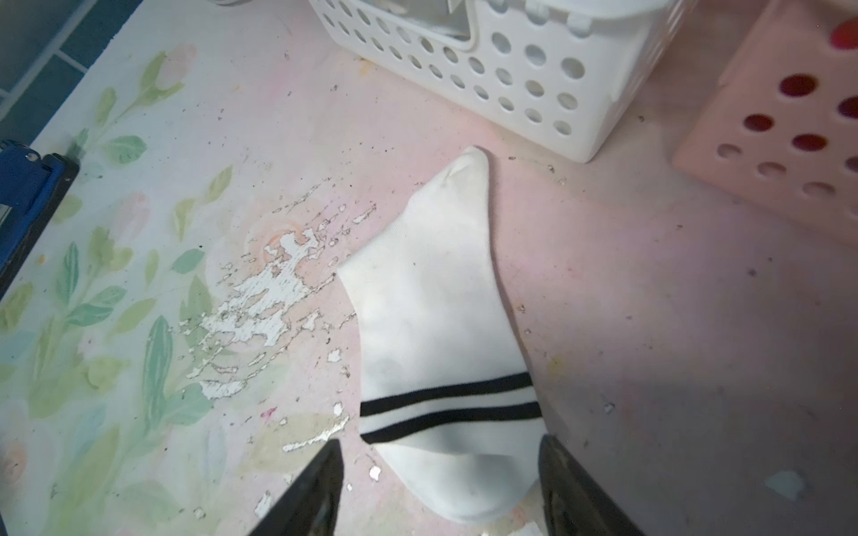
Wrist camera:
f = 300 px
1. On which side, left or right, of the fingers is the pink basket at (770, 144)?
Right!
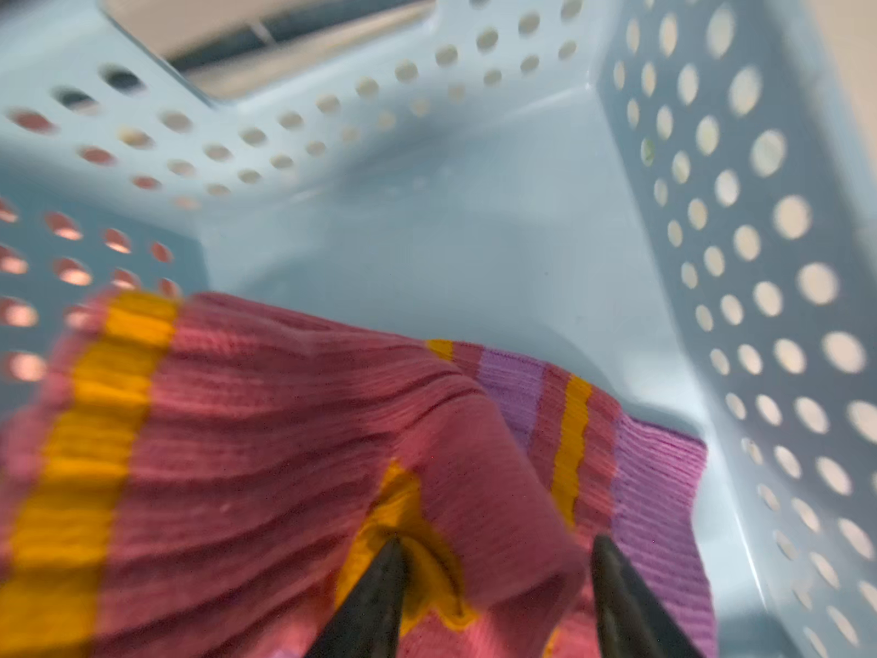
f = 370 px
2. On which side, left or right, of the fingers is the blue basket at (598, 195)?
Right!
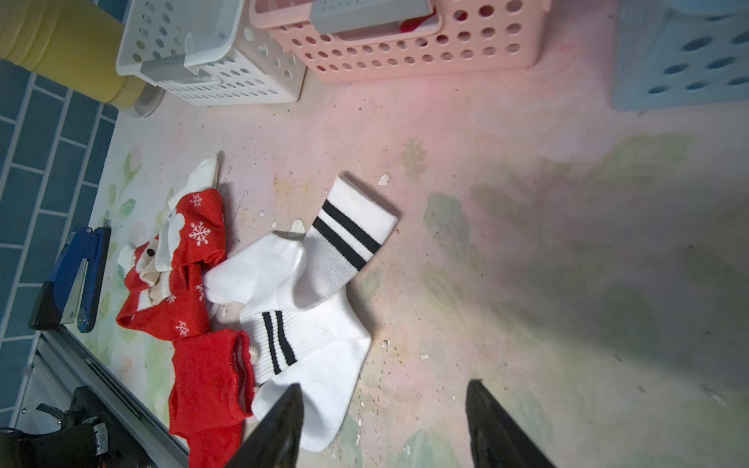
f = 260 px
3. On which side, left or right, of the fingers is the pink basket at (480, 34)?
Right!
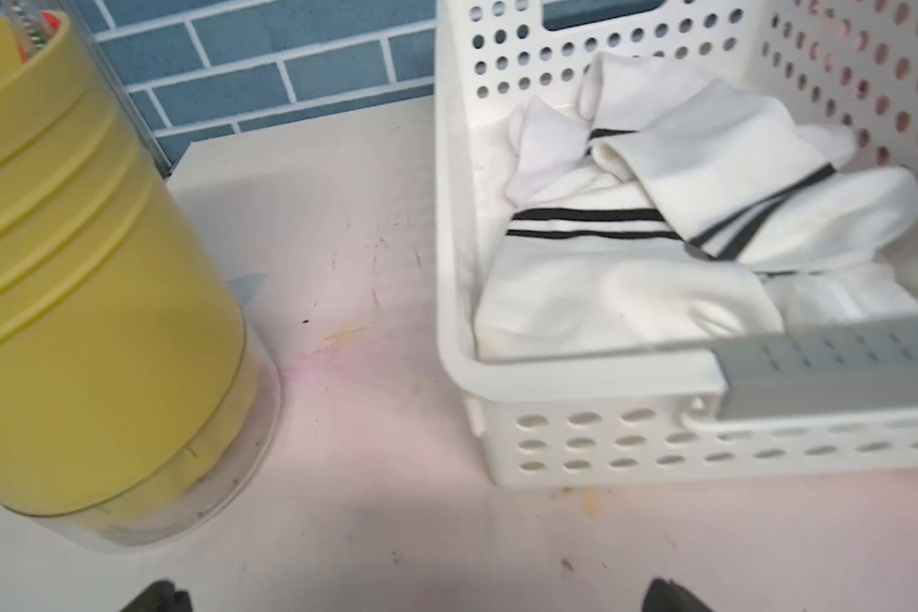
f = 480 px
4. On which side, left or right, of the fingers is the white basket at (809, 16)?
Right!
